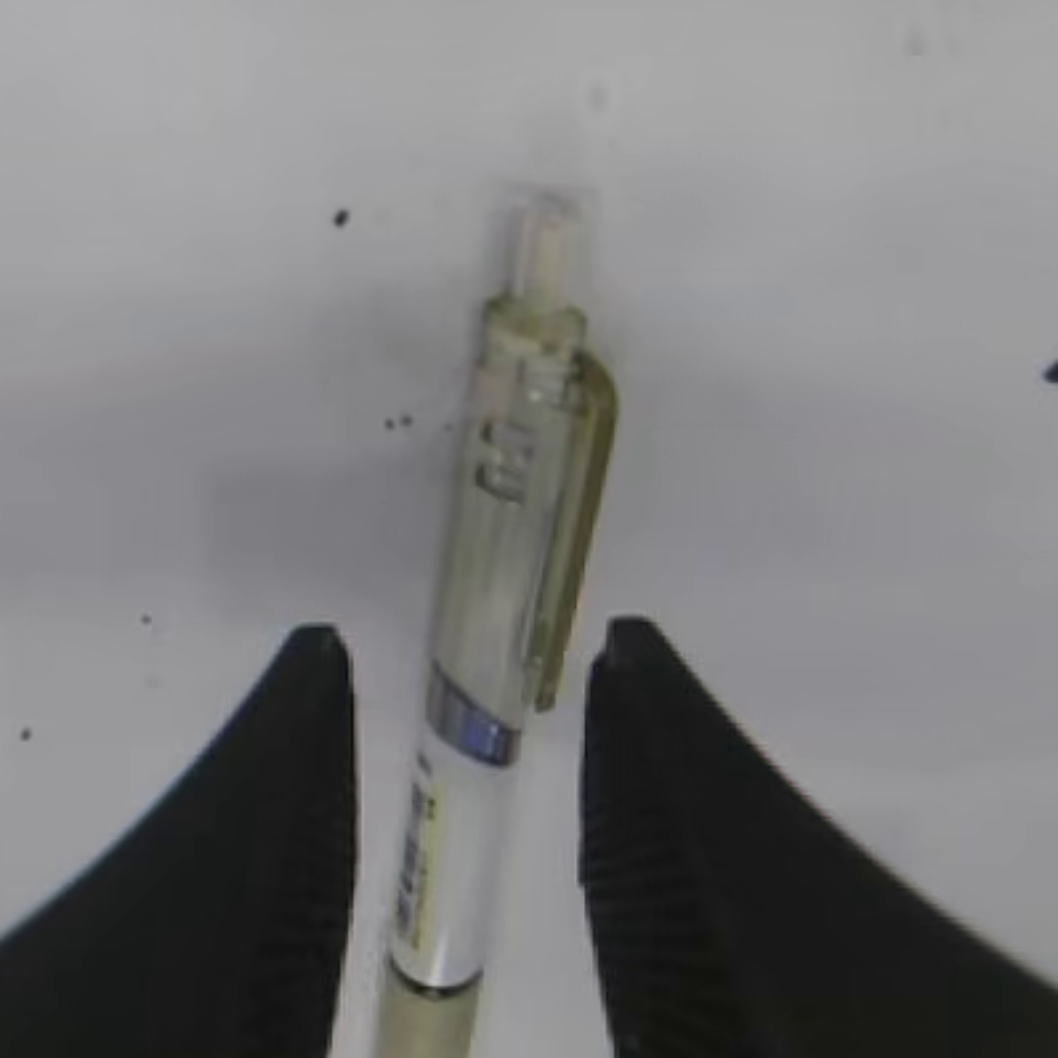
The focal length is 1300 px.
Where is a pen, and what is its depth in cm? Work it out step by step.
Position in the image: (493, 626)
Edge pixels: (428, 628), (567, 649)
Apparent size = √((567 - 428)² + (649 - 628)²) = 141 px
True size ≈ 1.6 cm
Distance = focal length × true size / apparent size = 1300 × 1.6 / 141 = 14.8 cm
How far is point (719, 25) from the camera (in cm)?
12.8
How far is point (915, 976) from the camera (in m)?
0.07
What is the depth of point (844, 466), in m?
0.14
